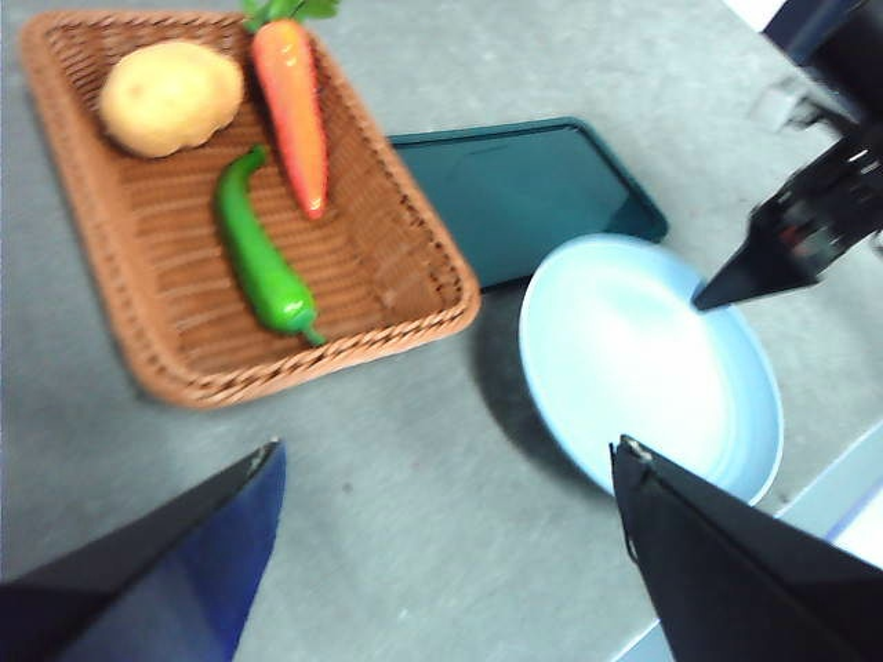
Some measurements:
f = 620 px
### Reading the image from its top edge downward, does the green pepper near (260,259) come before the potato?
No

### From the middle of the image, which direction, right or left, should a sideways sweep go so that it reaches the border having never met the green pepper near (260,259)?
Right

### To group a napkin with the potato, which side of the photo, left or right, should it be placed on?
Left

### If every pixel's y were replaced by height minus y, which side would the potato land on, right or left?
Left

